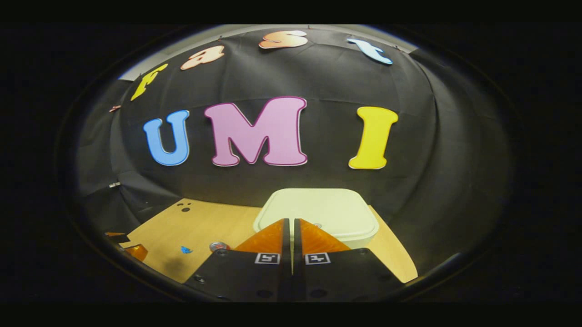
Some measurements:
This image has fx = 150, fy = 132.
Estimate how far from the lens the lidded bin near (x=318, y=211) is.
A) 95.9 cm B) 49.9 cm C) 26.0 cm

C

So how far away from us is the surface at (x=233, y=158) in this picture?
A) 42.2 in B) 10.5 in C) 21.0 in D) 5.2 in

C

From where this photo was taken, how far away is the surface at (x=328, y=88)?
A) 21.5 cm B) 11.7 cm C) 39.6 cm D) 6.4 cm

C

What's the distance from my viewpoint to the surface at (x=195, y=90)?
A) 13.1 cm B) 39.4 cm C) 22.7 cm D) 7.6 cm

B

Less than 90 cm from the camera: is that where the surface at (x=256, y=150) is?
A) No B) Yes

B

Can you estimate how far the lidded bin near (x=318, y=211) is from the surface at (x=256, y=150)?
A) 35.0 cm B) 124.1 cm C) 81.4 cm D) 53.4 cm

A

